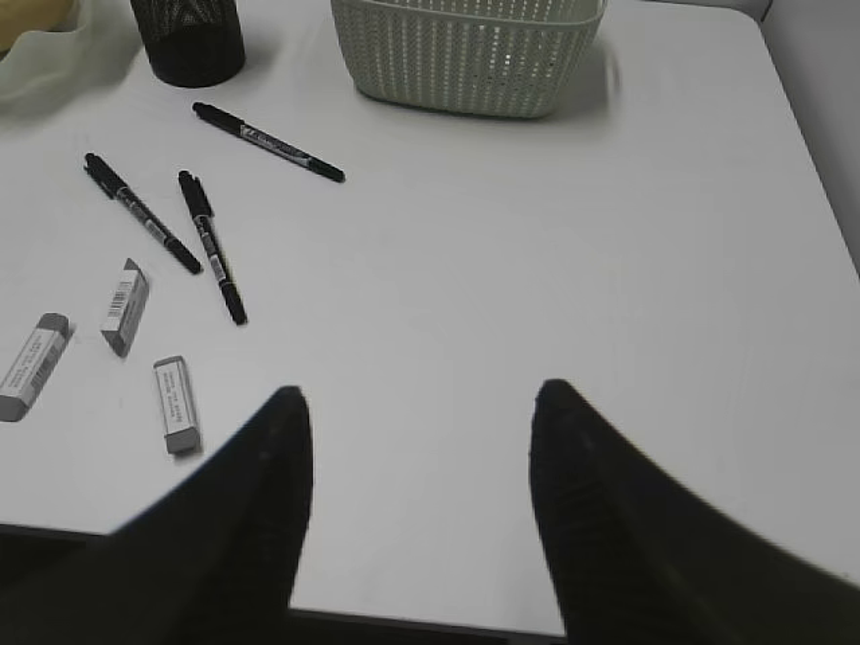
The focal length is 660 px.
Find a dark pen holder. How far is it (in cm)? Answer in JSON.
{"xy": [192, 36], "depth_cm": 49.9}
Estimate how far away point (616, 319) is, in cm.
41.2
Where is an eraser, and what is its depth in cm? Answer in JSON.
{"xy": [28, 375], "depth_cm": 36.1}
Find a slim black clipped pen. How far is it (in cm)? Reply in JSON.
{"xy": [192, 188], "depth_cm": 45.4}
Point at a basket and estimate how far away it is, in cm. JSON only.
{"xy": [473, 57], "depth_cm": 47.1}
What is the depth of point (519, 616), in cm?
30.9
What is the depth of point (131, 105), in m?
0.51
